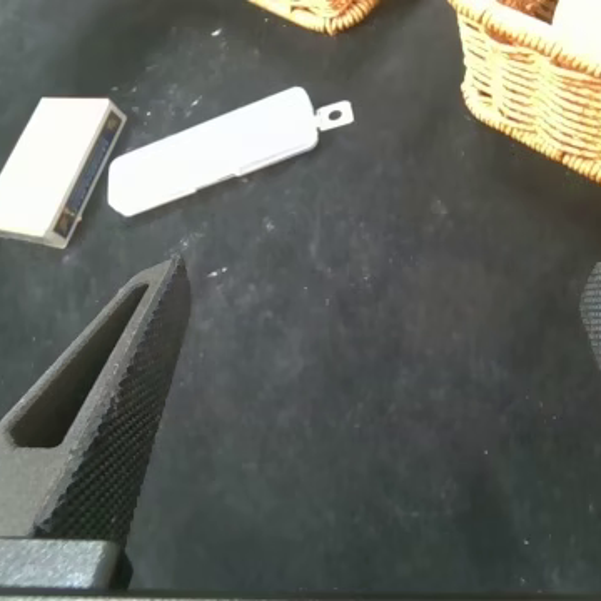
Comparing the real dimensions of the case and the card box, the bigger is the case.
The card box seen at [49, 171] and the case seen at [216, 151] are 11 cm apart.
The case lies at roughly 30 cm from the camera.
